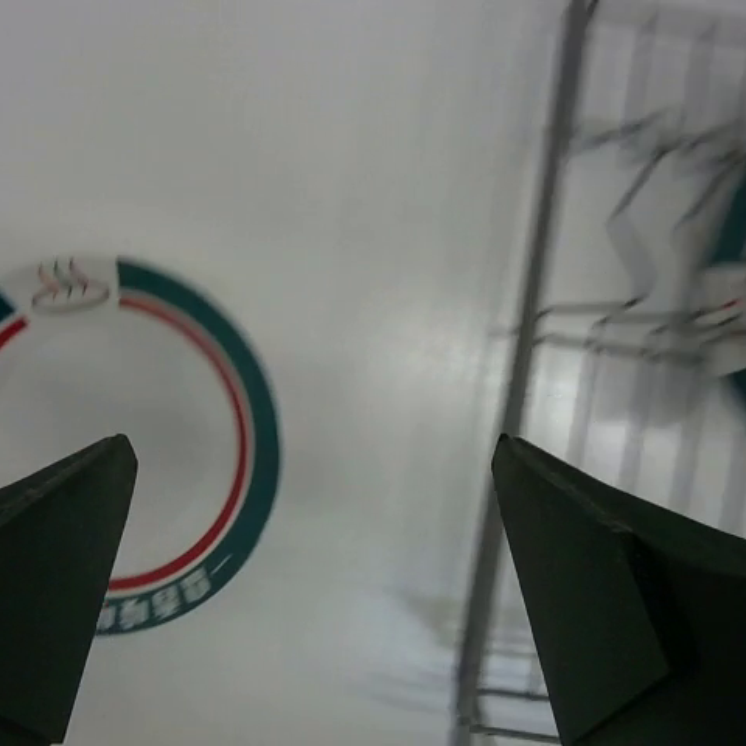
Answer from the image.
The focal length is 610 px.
Query: Which direction, right or left, would you tug the dish rack at 669,92 to get it nearer the middle of the image?
[A] left [B] right
Result: A
Query: If the teal-and-red banded plate at 75,350 were pushed a little toward the right edge of the frame, would it get farther from the centre?
[A] no [B] yes
Result: A
